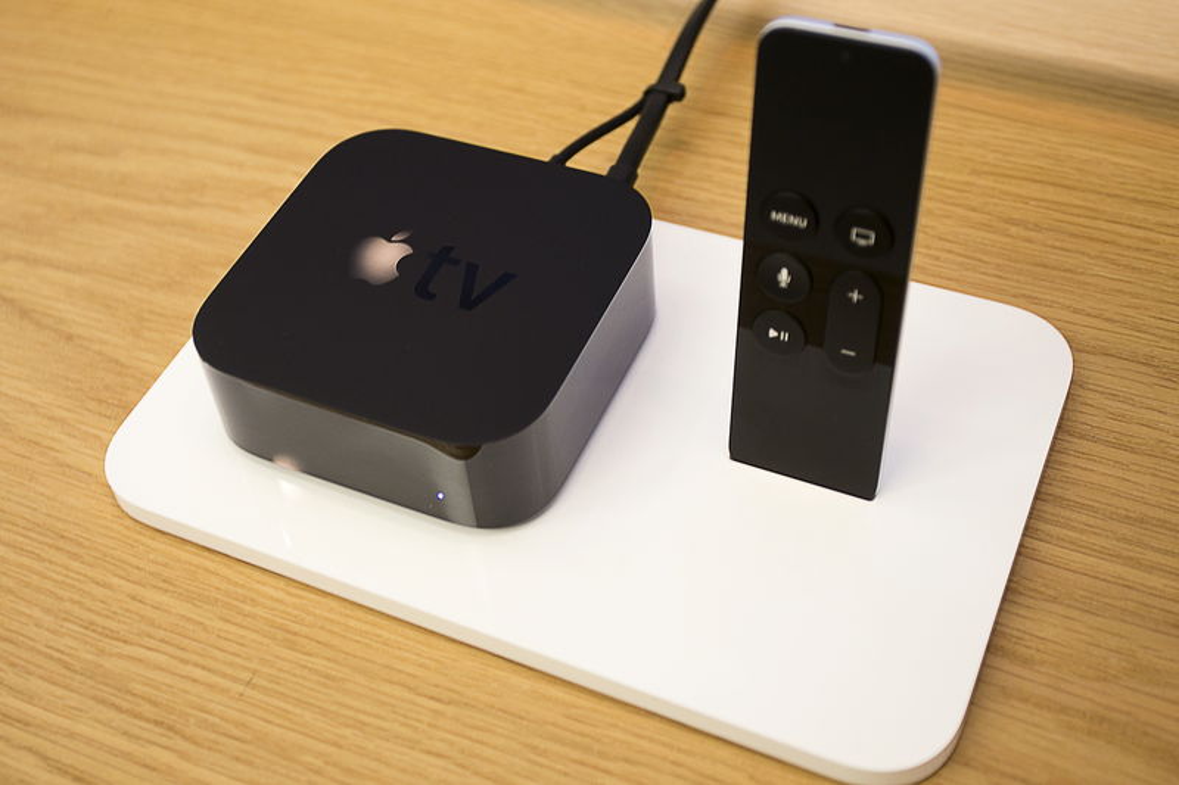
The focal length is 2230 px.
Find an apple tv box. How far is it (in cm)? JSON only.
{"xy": [432, 326], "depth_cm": 55.9}
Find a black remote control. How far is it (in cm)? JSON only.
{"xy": [827, 246], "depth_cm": 51.1}
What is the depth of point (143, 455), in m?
0.593
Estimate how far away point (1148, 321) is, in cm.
61.3
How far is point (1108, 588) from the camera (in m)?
0.557
